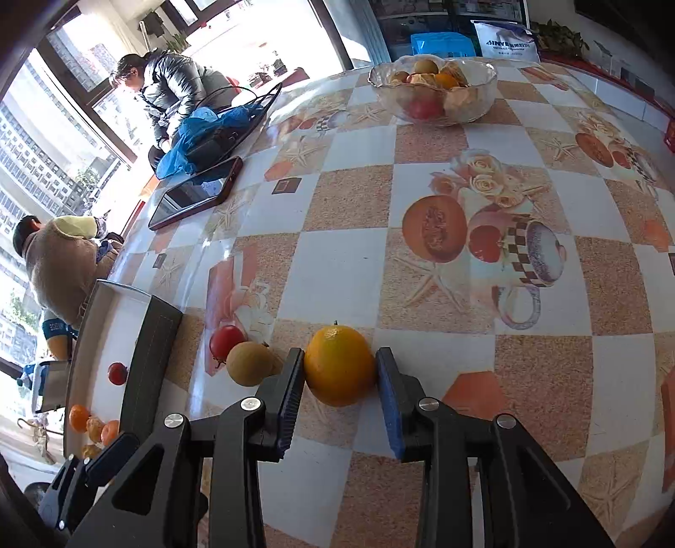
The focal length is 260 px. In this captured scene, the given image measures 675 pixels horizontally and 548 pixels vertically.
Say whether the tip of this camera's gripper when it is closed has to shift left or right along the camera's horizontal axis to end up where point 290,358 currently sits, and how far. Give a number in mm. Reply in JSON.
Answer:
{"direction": "left", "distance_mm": 23}

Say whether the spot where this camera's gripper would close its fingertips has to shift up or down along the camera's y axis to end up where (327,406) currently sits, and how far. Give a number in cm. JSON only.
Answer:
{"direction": "down", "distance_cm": 2.5}

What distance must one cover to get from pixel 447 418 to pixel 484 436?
1.5 cm

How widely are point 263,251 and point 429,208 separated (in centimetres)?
12.2

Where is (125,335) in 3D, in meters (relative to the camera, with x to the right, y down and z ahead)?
(-0.240, 0.053, 0.214)

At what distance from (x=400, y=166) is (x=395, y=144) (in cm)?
3.3

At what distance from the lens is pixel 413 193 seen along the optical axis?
16.6 cm

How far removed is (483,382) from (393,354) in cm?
4.8

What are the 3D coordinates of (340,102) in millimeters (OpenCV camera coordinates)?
(0, -235, 269)

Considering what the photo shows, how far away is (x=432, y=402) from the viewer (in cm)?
7.6

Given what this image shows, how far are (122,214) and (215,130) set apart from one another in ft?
6.287

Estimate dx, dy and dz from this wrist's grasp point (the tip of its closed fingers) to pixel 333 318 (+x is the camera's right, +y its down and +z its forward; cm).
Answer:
(-0.5, -1.9, 1.7)

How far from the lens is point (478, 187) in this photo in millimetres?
152

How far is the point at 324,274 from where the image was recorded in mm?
161

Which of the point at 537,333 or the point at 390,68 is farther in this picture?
the point at 390,68

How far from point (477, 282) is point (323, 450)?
4.73 inches

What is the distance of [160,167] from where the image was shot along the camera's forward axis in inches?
13.36

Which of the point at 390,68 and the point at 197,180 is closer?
the point at 390,68

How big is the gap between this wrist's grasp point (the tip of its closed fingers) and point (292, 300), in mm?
52

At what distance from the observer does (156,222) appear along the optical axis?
0.931 feet

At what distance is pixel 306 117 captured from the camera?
10.78 inches

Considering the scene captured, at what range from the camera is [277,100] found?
35.3cm

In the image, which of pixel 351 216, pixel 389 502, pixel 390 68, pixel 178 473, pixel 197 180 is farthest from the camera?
pixel 197 180

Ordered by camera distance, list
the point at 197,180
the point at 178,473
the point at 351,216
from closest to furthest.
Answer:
the point at 178,473
the point at 351,216
the point at 197,180

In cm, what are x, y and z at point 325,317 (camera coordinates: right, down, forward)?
(-0.8, 1.7, 14.8)

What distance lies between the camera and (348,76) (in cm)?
31.6

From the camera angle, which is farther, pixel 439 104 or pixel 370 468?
pixel 439 104
